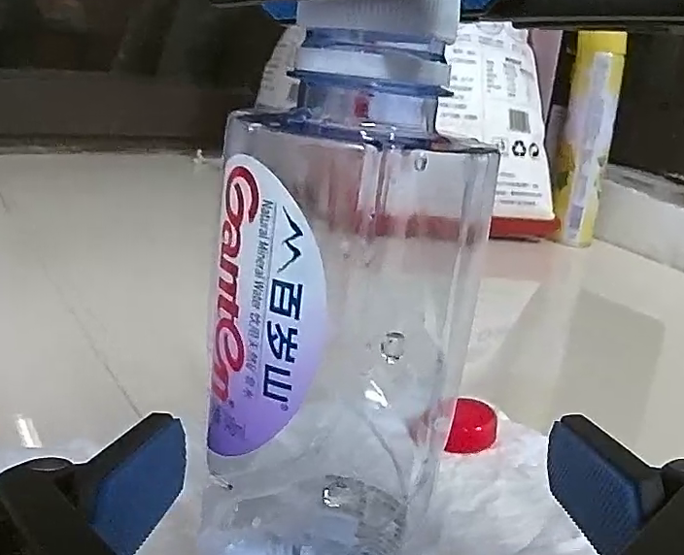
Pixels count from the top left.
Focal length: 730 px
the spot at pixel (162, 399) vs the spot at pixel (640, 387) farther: The spot at pixel (640, 387).
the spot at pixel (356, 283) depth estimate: 0.125 m.
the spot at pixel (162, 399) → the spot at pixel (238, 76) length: 0.741 m.
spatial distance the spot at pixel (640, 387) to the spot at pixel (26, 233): 0.467 m.
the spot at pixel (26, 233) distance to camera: 0.547 m.
